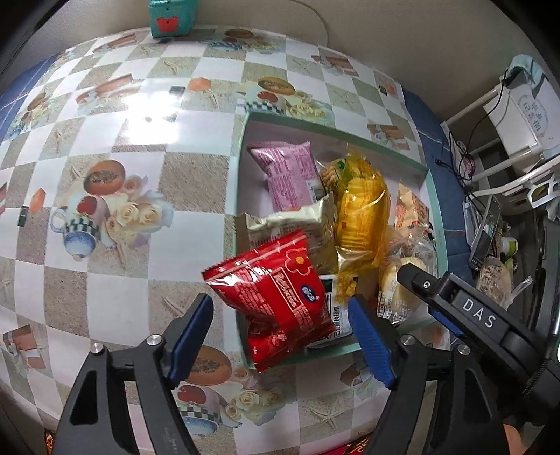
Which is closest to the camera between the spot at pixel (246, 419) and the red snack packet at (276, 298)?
the red snack packet at (276, 298)
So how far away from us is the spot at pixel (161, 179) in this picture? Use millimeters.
approx. 176 mm
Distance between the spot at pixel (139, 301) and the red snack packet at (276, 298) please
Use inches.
approx. 4.8 in
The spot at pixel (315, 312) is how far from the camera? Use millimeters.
approx. 132 mm
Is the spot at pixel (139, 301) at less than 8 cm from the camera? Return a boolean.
false
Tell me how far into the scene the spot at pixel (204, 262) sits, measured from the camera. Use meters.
approx. 0.176 m
